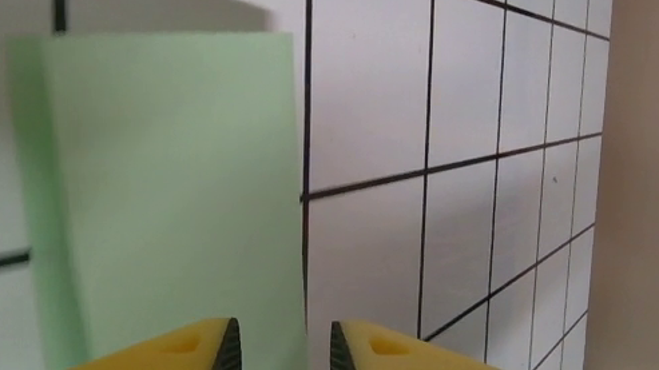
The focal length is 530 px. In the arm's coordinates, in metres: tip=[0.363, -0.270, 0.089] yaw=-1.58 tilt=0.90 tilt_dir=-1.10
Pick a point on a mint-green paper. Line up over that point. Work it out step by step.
Mint-green paper: at (157, 151)
Going straight down, the gripper lands at: (74, 258)
Offset right in the image ≈ 0.027 m
Offset up in the image ≈ 0.028 m
Image right, in the arm's axes = (cos(yaw), sin(yaw)) = (cos(-1.58), sin(-1.58)) = (-0.009, -1.000)
Image up, in the arm's axes = (-sin(yaw), cos(yaw)) = (1.000, -0.009)
Move = offset right × image right + offset up × image up = 0.027 × (-0.009, -1.000) + 0.028 × (1.000, -0.009) = (0.028, -0.027) m
Goal = tip + move = (0.363, -0.270) + (0.028, -0.027) = (0.391, -0.297) m
Length of the move = √(0.028² + (-0.027)²) = 0.039 m
Already lined up (within 0.02 m)? 0.039 ≥ 0.02, so no
